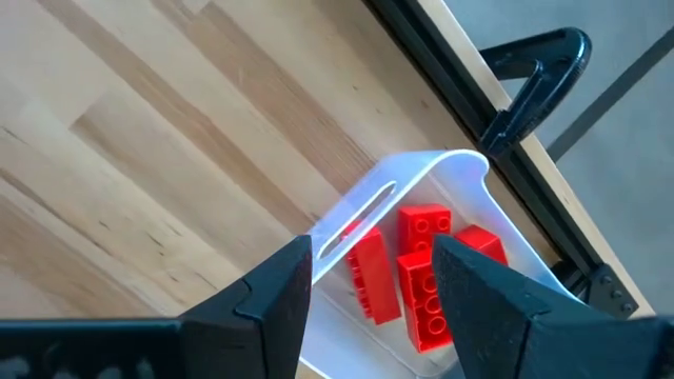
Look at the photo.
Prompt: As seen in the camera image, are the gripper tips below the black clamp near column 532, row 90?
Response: Yes.

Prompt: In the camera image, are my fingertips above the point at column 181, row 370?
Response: Yes.

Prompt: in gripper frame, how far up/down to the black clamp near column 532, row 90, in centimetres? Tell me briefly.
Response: Move the gripper 4 centimetres up.

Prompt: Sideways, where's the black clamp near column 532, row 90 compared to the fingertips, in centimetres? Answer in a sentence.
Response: Laterally, the black clamp near column 532, row 90 lies away from the gripper tips by 11 centimetres to the right.

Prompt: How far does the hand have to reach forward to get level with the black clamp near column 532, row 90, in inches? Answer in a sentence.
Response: Depth-wise, along the approach, the black clamp near column 532, row 90 lies in front of the fingers by 6 inches.

